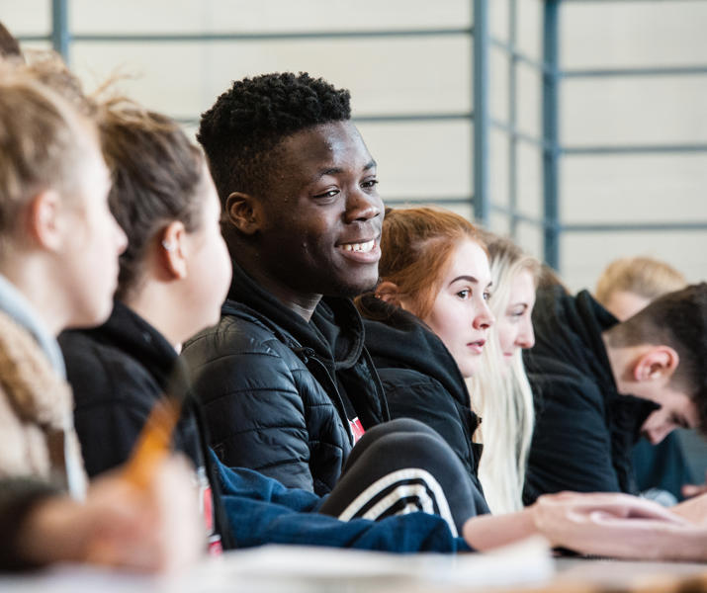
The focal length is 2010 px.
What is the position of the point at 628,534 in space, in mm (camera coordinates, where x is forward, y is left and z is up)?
(2269, -311, -269)

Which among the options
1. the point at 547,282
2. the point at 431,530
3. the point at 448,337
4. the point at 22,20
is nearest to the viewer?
the point at 431,530

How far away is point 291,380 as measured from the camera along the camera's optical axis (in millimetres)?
3751

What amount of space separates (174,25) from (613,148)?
13.0 feet

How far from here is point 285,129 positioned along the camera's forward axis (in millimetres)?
4205

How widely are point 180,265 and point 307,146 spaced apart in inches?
61.4

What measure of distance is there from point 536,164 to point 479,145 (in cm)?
230

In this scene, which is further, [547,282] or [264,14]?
[264,14]

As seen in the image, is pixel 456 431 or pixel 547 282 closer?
pixel 456 431

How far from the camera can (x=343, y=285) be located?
4.20m

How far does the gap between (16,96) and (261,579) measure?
0.80 m

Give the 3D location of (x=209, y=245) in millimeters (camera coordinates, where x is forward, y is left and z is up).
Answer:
(2717, 195, 69)

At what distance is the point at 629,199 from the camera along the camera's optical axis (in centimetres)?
1507

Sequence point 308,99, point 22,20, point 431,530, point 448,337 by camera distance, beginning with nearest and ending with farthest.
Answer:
point 431,530 < point 308,99 < point 448,337 < point 22,20

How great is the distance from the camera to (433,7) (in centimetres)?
1325

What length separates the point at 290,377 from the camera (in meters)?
3.75

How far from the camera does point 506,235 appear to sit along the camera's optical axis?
6633mm

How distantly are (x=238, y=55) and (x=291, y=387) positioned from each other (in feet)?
31.1

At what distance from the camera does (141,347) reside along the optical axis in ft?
8.20

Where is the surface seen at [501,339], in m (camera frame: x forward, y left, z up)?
(5.87, -0.43, -0.13)

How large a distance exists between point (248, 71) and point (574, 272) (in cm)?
326

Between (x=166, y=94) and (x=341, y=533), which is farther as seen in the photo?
(x=166, y=94)

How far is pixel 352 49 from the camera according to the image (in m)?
13.3
